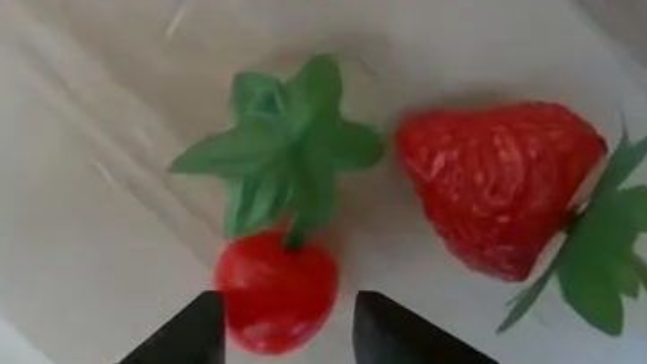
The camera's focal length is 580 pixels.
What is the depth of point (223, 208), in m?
0.128
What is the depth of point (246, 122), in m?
0.116
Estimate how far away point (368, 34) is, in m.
0.113
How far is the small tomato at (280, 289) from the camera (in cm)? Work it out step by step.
True size: about 2.4 cm
Opposite edges: (263, 231), (297, 346)
Apparent size = sqrt((297 - 263)^2 + (346 - 231)^2) = 120 px
Depth = focal length * true size / apparent size = 580 * 2.4 / 120 = 11.6 cm
